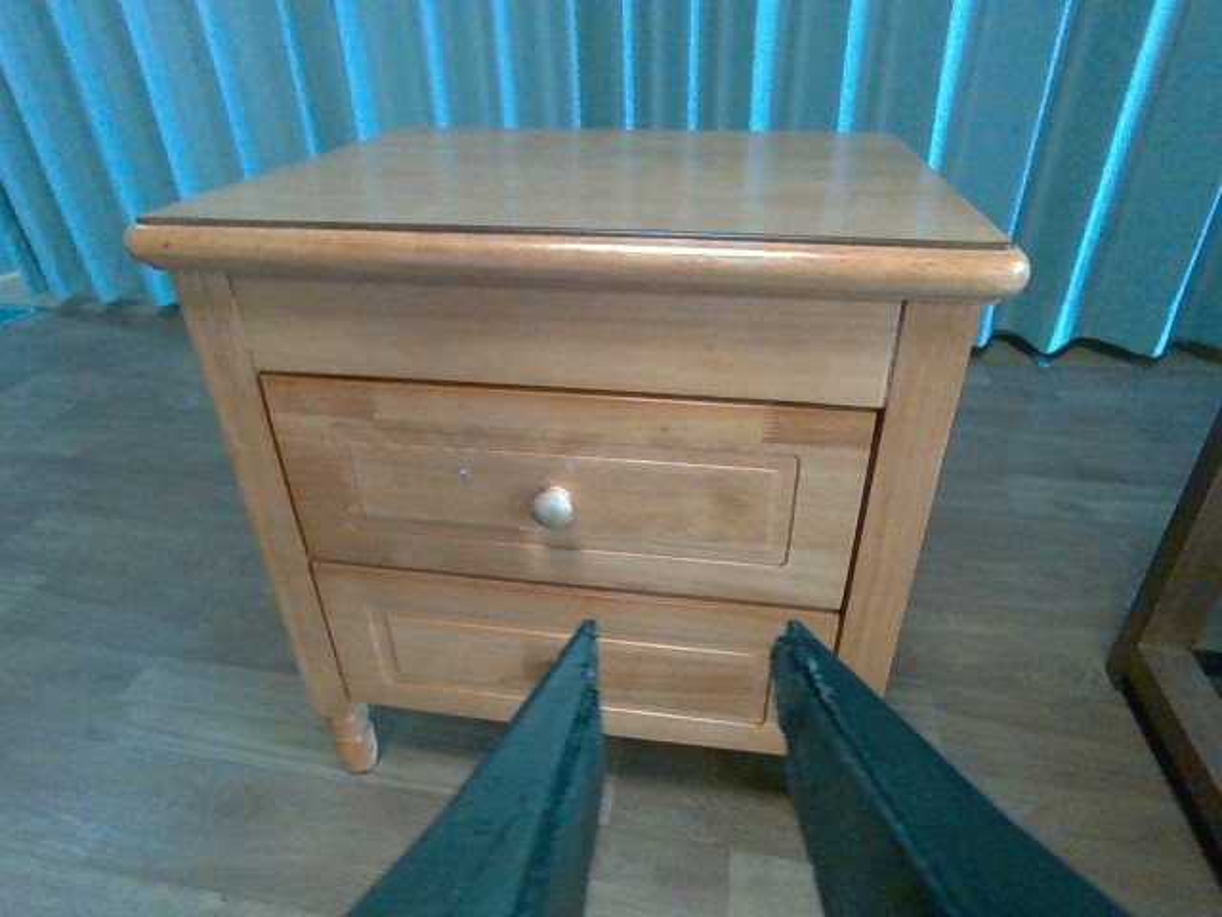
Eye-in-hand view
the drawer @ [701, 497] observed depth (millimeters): 466
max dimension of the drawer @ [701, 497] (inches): 14.6
